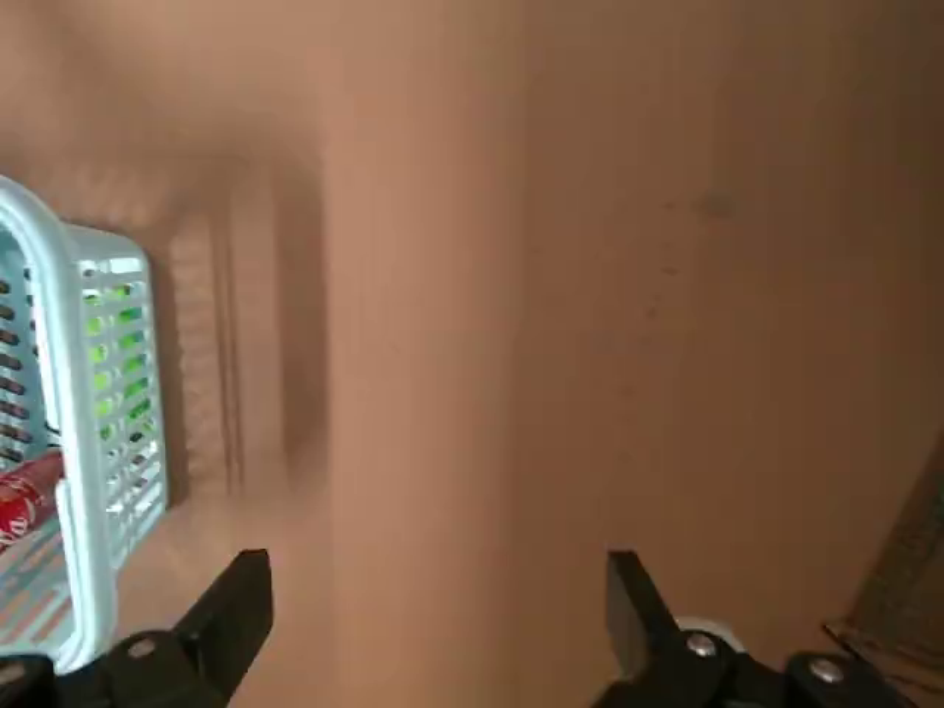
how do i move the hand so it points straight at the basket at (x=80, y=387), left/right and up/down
Left by 217 millimetres, then up by 17 millimetres.
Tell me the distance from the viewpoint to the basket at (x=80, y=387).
324 millimetres.
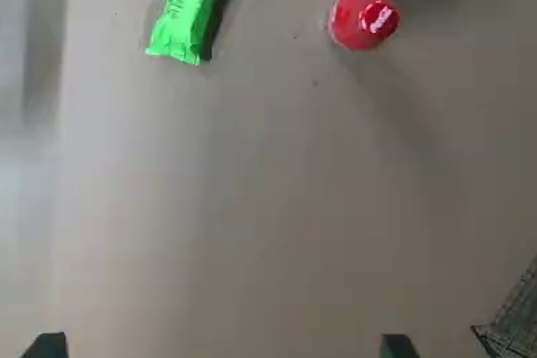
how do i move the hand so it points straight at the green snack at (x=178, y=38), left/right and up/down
Left by 72 millimetres, then up by 126 millimetres.
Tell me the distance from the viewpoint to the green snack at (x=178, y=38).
533 millimetres.
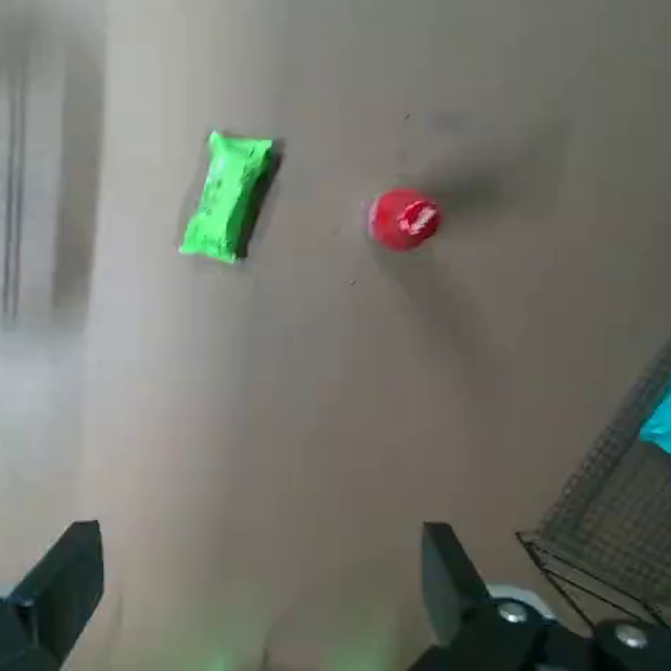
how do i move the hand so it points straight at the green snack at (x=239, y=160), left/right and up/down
Left by 46 millimetres, then up by 180 millimetres.
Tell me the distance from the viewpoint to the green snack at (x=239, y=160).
511 millimetres.
